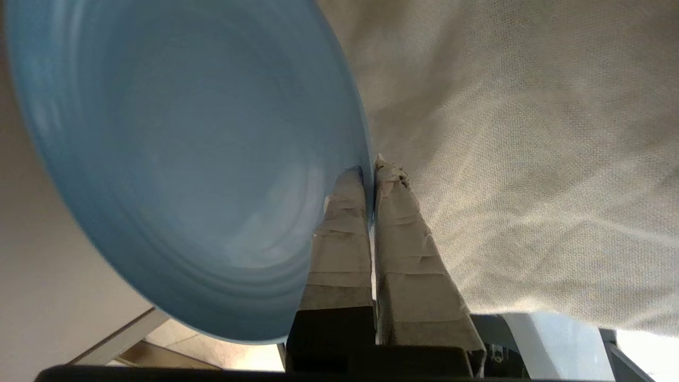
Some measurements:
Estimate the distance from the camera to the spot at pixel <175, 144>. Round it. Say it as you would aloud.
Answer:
Twenty-one centimetres
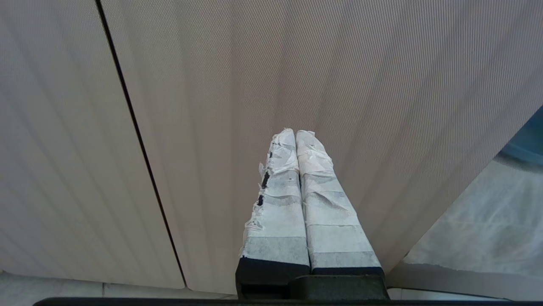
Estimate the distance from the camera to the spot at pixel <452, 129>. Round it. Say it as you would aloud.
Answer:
Twenty-nine centimetres
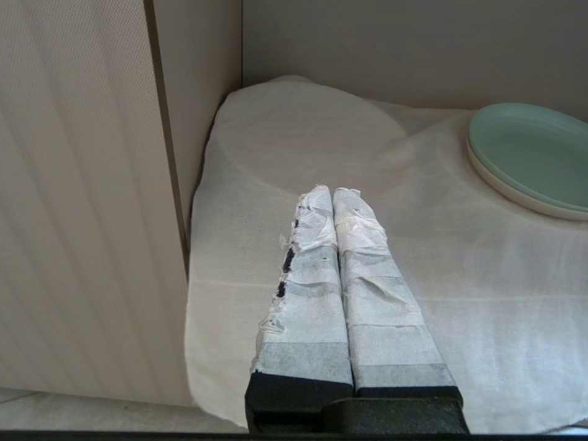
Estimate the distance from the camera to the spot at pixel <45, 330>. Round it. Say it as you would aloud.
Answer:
Fifty-one centimetres
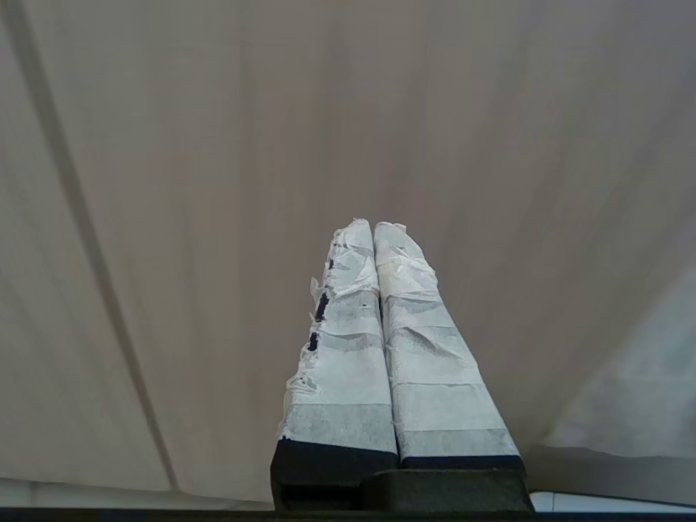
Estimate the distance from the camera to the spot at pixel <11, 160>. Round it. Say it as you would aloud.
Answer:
Twenty-eight centimetres
